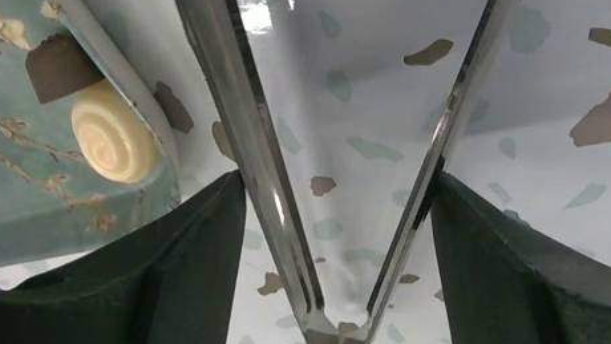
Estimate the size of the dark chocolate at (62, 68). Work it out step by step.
True size ≈ 1.6 cm
Opposite edges: (48, 37), (73, 92)
Size in the image = sqrt((73 - 48)^2 + (92 - 37)^2) = 60 px
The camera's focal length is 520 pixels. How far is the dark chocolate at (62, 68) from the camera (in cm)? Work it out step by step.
Distance from the camera = focal length * true size / size in the image = 520 * 1.6 / 60 = 13.9 cm
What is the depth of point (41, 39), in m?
0.16
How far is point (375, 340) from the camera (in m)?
0.24
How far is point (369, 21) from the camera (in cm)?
14.0
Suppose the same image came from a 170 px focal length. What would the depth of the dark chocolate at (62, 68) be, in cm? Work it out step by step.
Distance from the camera = focal length * true size / size in the image = 170 * 1.6 / 60 = 4.5 cm
